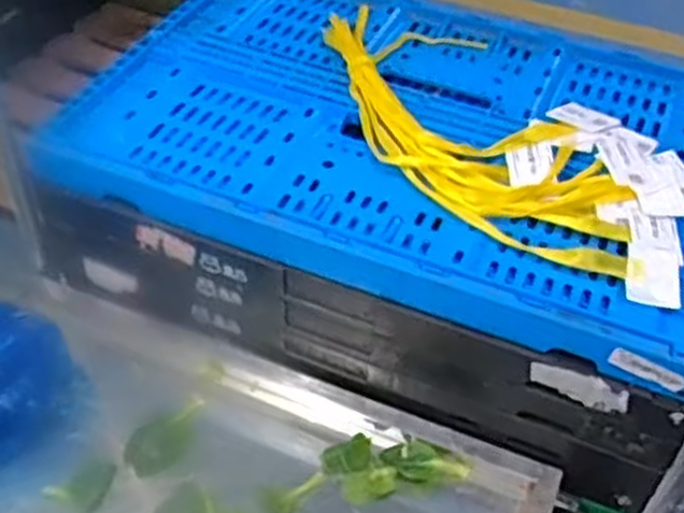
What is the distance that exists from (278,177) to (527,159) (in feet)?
0.70

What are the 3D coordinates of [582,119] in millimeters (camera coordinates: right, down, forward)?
(219, -124, 755)

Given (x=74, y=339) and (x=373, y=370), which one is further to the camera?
(x=74, y=339)

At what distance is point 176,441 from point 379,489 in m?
0.18

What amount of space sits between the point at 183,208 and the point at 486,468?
0.33m

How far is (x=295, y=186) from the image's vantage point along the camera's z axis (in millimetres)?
709

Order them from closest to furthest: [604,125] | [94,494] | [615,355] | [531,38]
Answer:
[615,355], [94,494], [604,125], [531,38]

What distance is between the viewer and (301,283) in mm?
697

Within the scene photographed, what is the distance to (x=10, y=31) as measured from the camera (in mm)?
2119

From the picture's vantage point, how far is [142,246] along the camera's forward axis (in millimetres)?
736

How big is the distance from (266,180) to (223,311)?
0.423 feet

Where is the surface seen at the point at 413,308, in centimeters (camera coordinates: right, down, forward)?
(5.7, 4.1, 66.5)

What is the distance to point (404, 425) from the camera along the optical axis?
72.7 cm

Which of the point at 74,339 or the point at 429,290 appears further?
the point at 74,339

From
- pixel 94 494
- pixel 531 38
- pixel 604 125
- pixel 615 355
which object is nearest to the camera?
pixel 615 355

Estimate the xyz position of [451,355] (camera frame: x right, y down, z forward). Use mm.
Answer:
(88, 80, 679)

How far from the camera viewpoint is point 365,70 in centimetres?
77.8

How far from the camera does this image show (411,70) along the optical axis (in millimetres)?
833

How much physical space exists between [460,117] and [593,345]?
10.16 inches

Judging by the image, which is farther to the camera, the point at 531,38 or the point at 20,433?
the point at 531,38

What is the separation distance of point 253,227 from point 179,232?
6.9cm

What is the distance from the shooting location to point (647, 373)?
0.60 metres

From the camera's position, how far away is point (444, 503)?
27.18 inches
